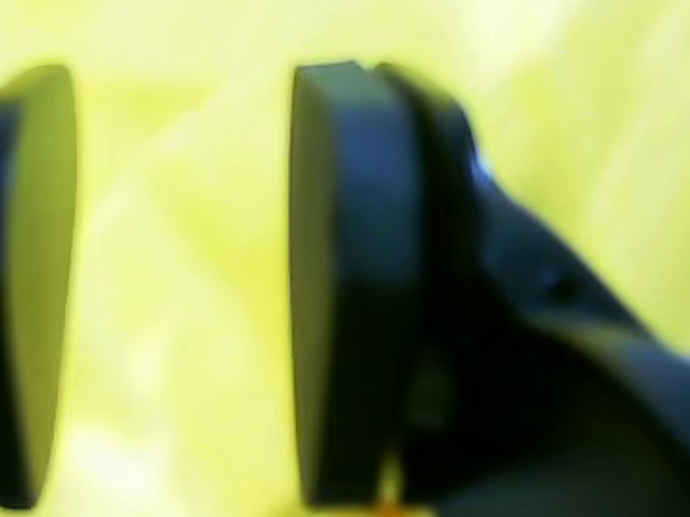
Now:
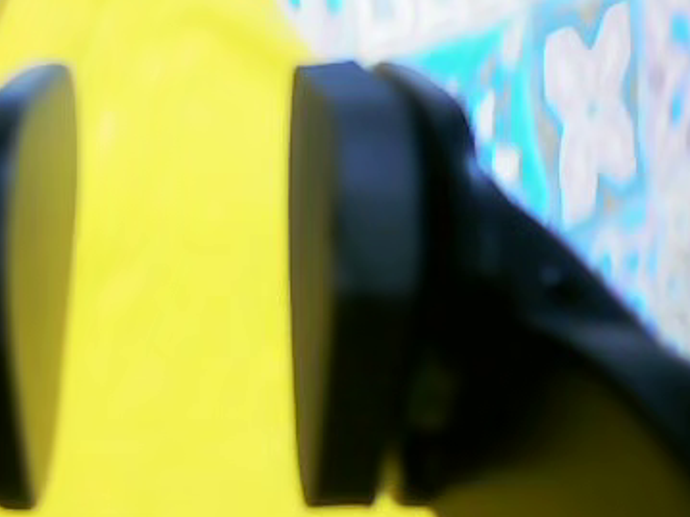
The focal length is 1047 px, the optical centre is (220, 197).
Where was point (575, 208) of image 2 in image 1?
out of view
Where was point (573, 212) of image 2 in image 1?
out of view
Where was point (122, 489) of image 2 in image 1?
out of view
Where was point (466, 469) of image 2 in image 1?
on the gripper
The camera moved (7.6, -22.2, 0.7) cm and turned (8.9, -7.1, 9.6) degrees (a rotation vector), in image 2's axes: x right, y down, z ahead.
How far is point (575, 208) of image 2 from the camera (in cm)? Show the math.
Match in image 1: out of view, so can't triangulate
Depth by eye: about 38.5 cm
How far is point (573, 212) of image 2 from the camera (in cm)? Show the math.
Match in image 1: out of view, so can't triangulate
Depth by eye: about 38.5 cm
